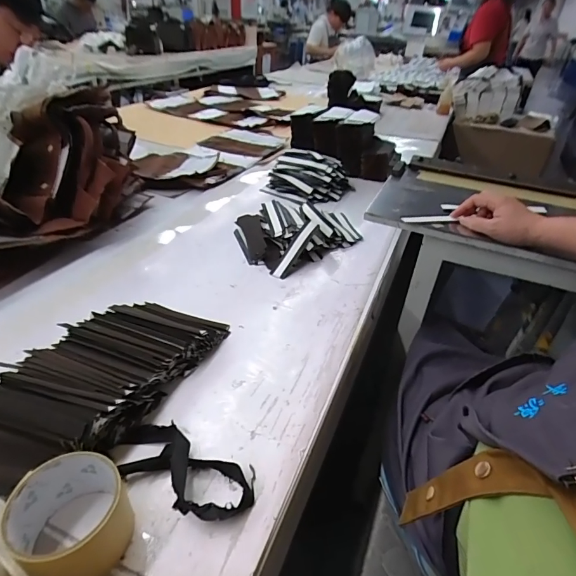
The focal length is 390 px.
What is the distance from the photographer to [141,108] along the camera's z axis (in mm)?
1492

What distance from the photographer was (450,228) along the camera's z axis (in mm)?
590

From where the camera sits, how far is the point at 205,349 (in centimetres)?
51.7

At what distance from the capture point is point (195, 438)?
1.363ft

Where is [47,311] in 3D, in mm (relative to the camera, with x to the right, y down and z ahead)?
(-338, 33, 543)

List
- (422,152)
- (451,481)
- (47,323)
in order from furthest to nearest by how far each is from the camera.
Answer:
1. (422,152)
2. (47,323)
3. (451,481)

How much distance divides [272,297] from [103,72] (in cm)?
247.4

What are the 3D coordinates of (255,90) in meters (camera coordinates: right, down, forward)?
(-0.158, -0.973, 1.908)

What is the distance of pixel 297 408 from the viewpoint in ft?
1.495

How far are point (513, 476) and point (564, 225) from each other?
394mm

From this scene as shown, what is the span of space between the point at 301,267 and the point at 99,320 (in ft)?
1.126

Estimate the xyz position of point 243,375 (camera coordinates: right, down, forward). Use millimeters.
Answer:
(-58, 113, 496)

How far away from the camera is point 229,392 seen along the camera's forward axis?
1.548 feet

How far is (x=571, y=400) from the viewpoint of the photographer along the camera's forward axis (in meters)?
0.225

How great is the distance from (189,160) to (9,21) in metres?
0.520

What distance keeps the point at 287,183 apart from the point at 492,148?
1269 mm

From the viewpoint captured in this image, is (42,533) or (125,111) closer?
(42,533)

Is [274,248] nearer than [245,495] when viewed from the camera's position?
No

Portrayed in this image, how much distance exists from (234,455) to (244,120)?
1.339 metres

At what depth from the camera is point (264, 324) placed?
58.0cm

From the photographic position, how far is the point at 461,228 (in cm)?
58.7

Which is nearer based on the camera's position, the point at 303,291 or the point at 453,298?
the point at 303,291

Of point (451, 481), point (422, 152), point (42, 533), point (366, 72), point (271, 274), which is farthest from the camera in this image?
point (366, 72)
